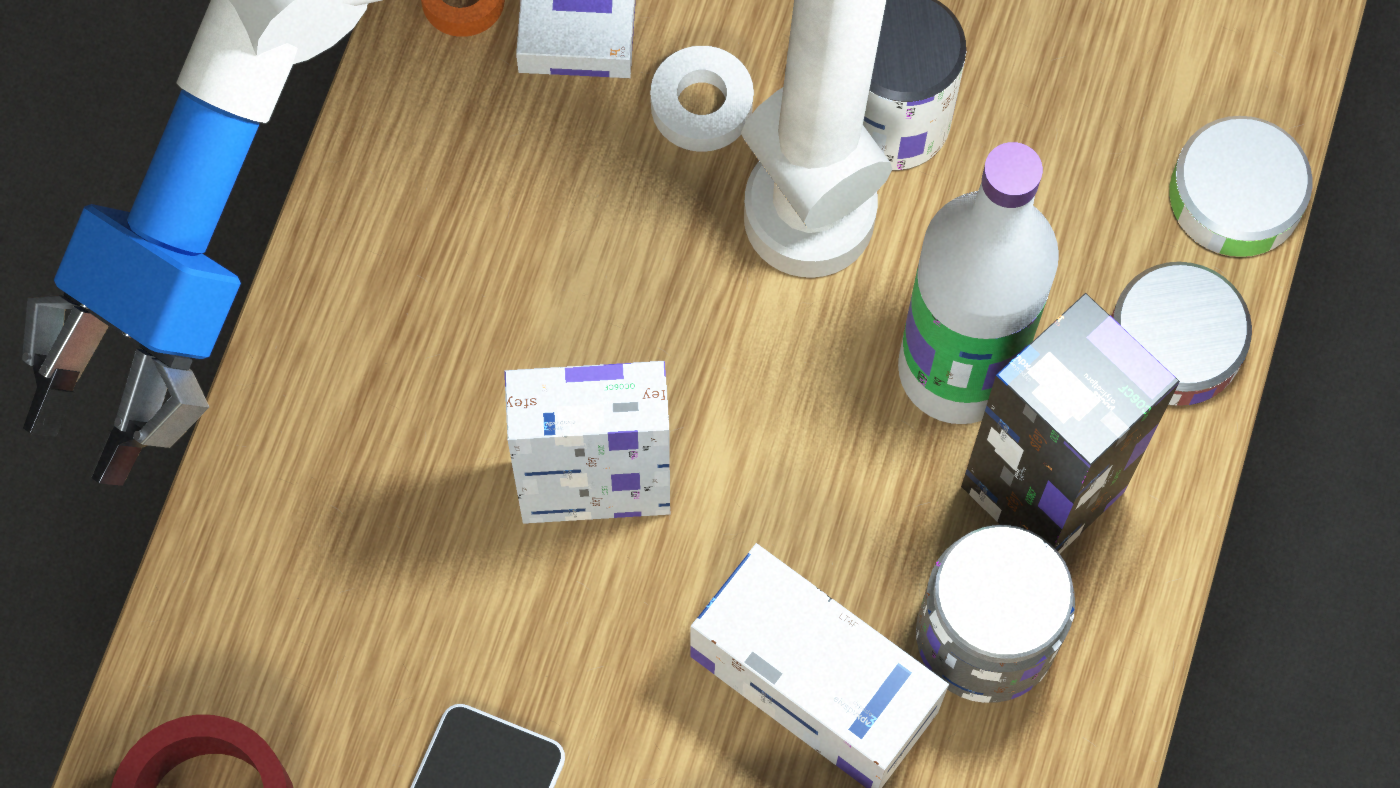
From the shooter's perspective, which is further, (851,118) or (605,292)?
(605,292)

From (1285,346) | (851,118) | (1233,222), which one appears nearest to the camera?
(851,118)

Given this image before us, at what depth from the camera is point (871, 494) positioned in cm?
171.2

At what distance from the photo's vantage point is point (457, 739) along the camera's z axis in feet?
5.418

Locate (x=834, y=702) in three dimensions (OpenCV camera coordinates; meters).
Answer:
(0.076, 0.175, 1.593)

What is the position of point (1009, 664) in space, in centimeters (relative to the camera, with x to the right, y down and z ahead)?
(17.5, 15.3, 158.9)

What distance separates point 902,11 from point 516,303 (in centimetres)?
30.0

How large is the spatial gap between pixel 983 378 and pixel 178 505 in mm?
494

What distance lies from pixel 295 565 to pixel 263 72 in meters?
0.423

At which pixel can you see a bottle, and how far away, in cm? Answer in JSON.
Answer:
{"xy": [978, 289], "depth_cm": 153.8}

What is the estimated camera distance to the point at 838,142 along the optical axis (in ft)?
5.285

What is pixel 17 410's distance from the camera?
2.456m

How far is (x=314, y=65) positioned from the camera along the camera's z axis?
256.8 centimetres

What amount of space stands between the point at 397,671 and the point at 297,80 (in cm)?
101.6

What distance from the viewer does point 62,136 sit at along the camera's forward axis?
2.543 metres

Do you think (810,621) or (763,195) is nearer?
(810,621)

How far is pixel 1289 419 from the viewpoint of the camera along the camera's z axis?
96.87 inches

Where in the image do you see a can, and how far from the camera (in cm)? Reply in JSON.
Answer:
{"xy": [914, 80], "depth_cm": 168.3}

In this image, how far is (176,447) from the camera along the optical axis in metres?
2.445
